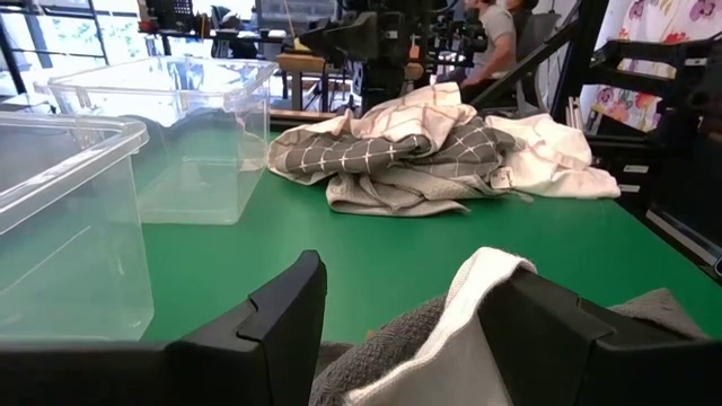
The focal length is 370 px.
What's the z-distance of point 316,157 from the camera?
I'd estimate 50.8 centimeters.
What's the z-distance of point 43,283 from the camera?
I'd estimate 18.2 centimeters.
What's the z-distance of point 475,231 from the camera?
I'd estimate 43.8 centimeters.
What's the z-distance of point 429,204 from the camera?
I'd estimate 48.1 centimeters.
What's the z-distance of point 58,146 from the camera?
I'd estimate 24.9 centimeters.
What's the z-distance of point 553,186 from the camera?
I'd estimate 54.1 centimeters.
